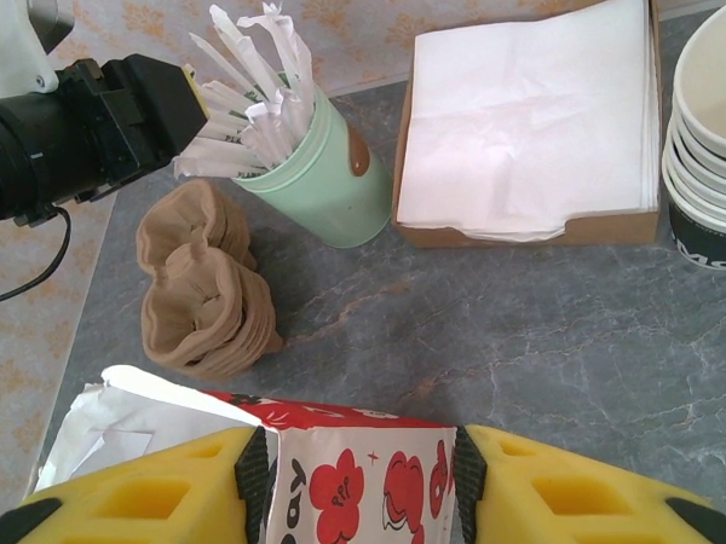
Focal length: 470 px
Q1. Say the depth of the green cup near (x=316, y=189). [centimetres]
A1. The green cup near (x=316, y=189) sits about 40.5 centimetres away.

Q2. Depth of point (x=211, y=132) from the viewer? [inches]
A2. It's roughly 14.7 inches from the lens.

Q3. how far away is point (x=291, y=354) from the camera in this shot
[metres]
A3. That's 0.497 metres.

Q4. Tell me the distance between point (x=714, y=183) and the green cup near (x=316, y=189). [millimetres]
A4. Around 276 millimetres.

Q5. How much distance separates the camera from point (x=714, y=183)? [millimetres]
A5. Point (x=714, y=183) sits about 231 millimetres away.

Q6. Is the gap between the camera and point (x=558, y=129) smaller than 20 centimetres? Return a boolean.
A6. false

